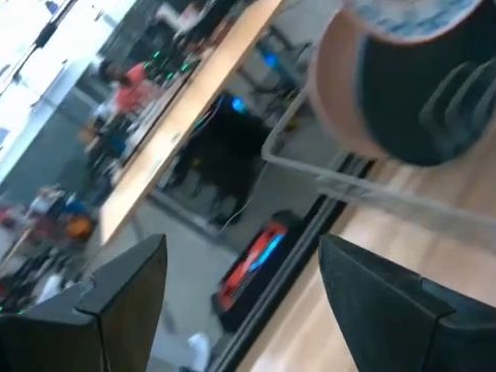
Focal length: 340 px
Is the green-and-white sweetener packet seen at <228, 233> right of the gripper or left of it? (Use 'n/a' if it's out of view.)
n/a
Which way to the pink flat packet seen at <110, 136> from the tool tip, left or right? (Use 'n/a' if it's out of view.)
n/a
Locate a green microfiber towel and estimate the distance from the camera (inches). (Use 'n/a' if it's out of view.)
n/a
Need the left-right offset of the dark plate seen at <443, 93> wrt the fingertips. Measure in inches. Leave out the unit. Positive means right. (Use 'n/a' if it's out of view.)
9.2
